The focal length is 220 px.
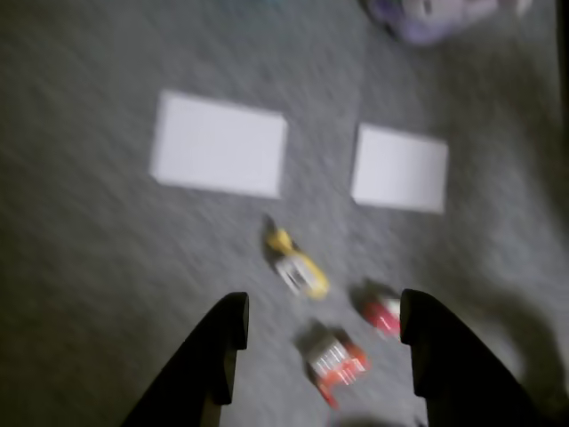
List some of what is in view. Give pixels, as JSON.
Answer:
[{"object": "shrimp sushi", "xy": [333, 360]}, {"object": "egg sushi", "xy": [298, 267]}]

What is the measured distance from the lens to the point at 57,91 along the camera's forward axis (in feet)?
0.681
